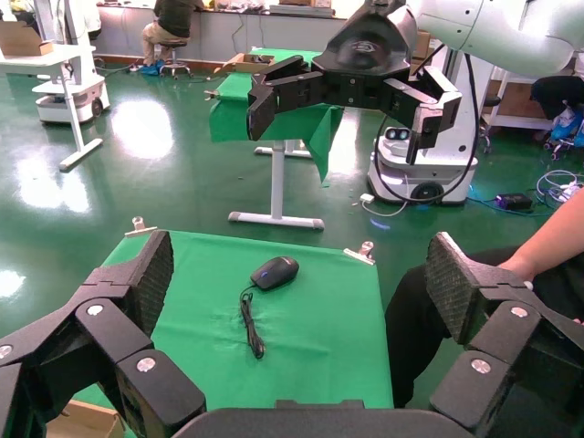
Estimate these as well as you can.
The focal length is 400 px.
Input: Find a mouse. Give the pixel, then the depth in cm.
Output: (275, 272), 81.9 centimetres
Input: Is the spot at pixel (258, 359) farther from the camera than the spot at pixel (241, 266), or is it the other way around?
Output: spot at pixel (241, 266)
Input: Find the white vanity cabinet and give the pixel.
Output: white vanity cabinet not found
